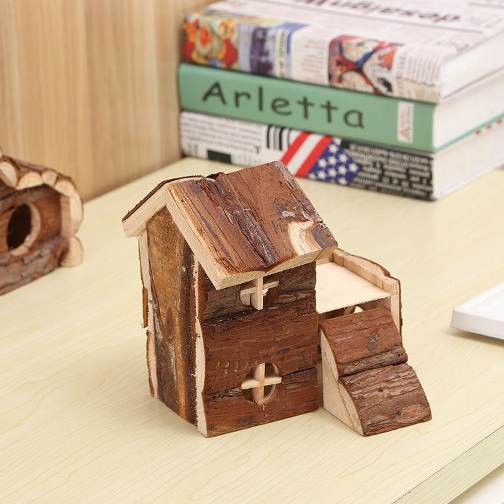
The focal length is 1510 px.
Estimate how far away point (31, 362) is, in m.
1.007
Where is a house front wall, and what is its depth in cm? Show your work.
Location: (257, 346)
Opposite edges: (229, 431), (286, 271)
Size in the image = √((286 − 229)² + (431 − 271)²) = 170 px
Real size ≈ 10.1 cm
Depth = focal length × real size ÷ size in the image = 1510 × 10.1 ÷ 170 = 89.7 cm
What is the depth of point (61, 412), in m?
0.950
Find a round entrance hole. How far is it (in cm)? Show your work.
Location: (22, 229)
Opposite edges: (14, 254), (31, 203)
Size in the image = √((31 − 14)² + (254 − 203)²) = 54 px
Real size ≈ 4.0 cm
Depth = focal length × real size ÷ size in the image = 1510 × 4.0 ÷ 54 = 111.9 cm
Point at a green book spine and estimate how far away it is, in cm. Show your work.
Location: (307, 106)
Opposite edges: (178, 84), (431, 129)
Size in the image = √((431 − 178)² + (129 − 84)²) = 257 px
Real size ≈ 21.9 cm
Depth = focal length × real size ÷ size in the image = 1510 × 21.9 ÷ 257 = 128.7 cm
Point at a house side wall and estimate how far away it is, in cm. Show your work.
Location: (171, 314)
Opposite edges: (163, 210), (178, 414)
Size in the image = √((178 − 163)² + (414 − 210)²) = 205 px
Real size ≈ 12.3 cm
Depth = focal length × real size ÷ size in the image = 1510 × 12.3 ÷ 205 = 90.6 cm
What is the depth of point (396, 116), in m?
1.234
